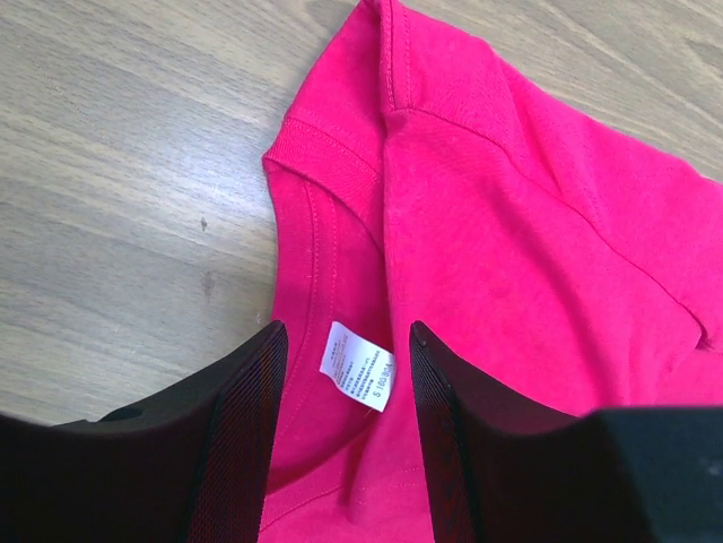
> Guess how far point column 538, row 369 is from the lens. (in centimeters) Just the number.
22.4
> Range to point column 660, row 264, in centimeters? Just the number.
23.1
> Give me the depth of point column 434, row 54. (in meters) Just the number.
0.188
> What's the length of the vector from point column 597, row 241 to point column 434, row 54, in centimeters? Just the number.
11.8
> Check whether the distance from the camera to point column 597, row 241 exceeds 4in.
Yes.
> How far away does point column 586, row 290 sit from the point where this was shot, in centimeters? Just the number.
21.5
